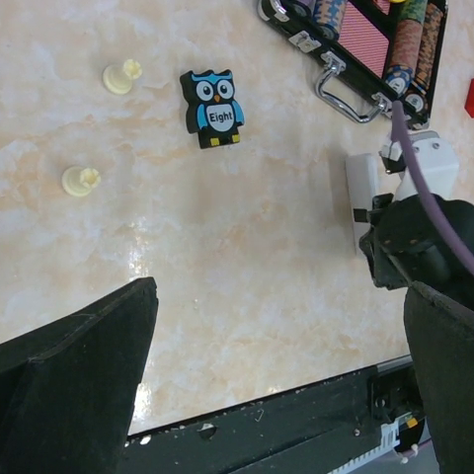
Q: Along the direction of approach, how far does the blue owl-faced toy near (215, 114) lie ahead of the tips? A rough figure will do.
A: 10 inches.
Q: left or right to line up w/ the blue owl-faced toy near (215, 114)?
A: Left.
